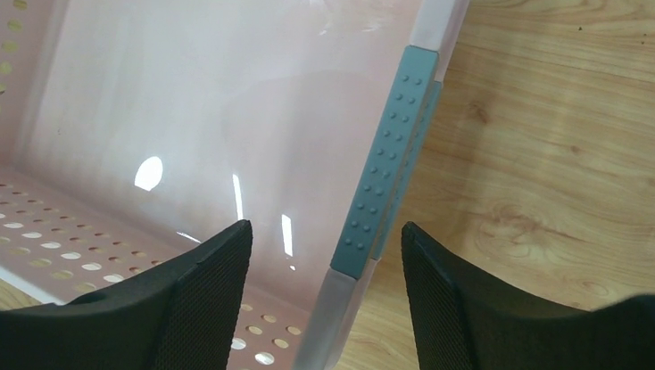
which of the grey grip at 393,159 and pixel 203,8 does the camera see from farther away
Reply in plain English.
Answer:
Of the grey grip at 393,159 and pixel 203,8, the more distant from the viewpoint is pixel 203,8.
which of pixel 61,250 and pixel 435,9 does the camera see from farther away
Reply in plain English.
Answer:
Of pixel 61,250 and pixel 435,9, the more distant from the viewpoint is pixel 61,250.
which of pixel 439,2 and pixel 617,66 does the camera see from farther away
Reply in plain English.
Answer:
Of pixel 439,2 and pixel 617,66, the more distant from the viewpoint is pixel 617,66.
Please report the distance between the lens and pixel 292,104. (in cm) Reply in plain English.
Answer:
From the viewpoint of this photo, pixel 292,104 is 24 centimeters away.
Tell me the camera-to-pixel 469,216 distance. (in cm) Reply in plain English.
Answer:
The range from the camera to pixel 469,216 is 23 centimeters.
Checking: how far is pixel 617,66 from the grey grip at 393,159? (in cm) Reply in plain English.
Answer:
The segment joining pixel 617,66 and the grey grip at 393,159 has a length of 17 centimeters.
